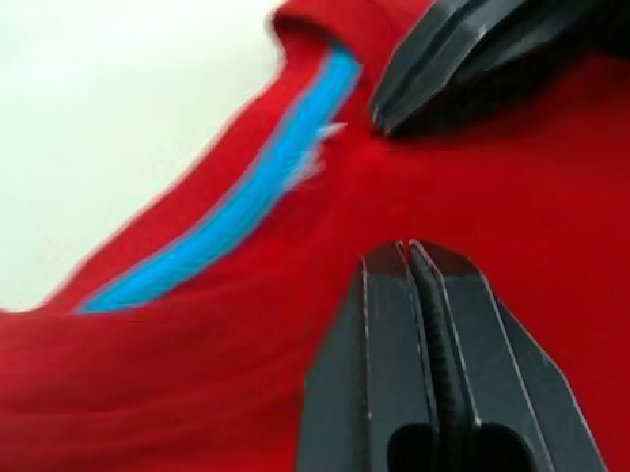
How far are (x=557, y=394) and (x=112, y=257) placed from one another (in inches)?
3.68

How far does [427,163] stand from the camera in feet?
0.381

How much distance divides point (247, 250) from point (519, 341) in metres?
0.063

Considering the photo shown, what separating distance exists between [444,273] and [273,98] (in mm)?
81

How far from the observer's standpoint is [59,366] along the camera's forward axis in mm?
93

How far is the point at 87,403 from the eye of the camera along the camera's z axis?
90 millimetres

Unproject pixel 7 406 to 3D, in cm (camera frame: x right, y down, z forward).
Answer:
(-5.0, 2.8, 9.2)

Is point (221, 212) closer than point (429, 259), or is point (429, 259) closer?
point (429, 259)

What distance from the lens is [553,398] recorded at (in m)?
0.060

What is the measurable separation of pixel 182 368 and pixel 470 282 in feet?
0.165

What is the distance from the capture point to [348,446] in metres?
0.056

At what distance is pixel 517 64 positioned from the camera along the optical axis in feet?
0.385

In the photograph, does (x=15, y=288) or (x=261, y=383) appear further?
(x=15, y=288)

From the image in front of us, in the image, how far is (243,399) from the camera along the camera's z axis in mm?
88

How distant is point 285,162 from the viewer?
125 millimetres

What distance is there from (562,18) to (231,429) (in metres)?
0.110

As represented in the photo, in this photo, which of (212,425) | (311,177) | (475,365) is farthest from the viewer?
(311,177)

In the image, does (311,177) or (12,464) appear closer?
(12,464)

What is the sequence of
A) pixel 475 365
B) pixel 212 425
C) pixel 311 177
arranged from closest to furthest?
pixel 475 365, pixel 212 425, pixel 311 177

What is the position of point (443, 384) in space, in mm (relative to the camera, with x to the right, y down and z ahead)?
(15, 17, 63)

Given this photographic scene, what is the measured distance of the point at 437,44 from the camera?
0.386 ft

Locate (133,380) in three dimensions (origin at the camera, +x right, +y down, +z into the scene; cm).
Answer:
(-3.0, 2.4, 9.2)

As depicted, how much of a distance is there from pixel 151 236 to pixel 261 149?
0.104 ft
